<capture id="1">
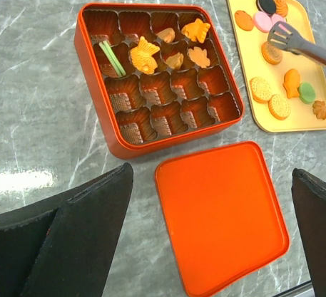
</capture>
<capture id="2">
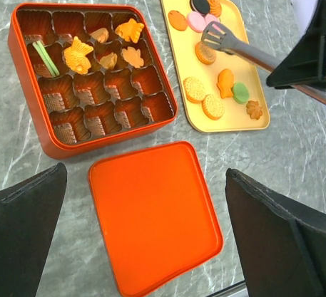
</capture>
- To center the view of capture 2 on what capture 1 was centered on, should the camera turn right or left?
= left
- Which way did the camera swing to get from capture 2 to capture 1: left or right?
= left
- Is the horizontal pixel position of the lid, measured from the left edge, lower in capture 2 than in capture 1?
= yes
